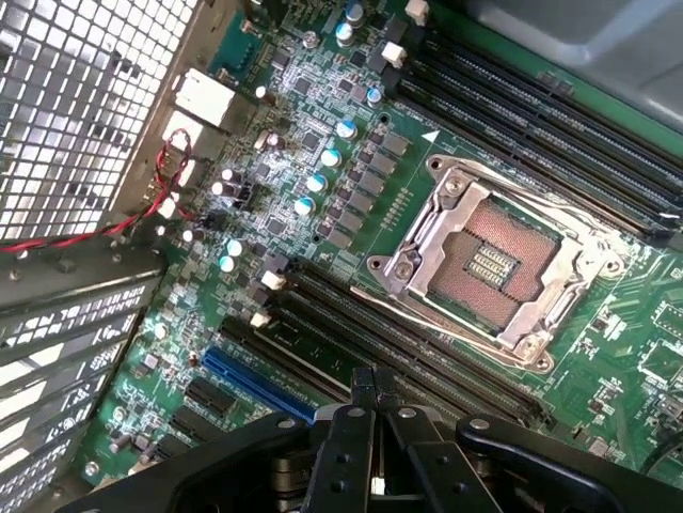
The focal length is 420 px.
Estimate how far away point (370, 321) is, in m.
0.21
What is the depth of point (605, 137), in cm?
18.5
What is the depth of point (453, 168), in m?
0.19
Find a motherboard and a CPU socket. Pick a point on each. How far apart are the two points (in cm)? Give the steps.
Motherboard: pixel (425, 205), depth ≈ 19.7 cm
CPU socket: pixel (494, 262), depth ≈ 20.0 cm
Gap in the image plane ≈ 4.3 cm
Depth gap = 20.0 − 19.7 = 0.3 cm
Total distance = √(gap in the image plane² + depth gap²) = √(4.3² + 0.3²) = 4.3 cm
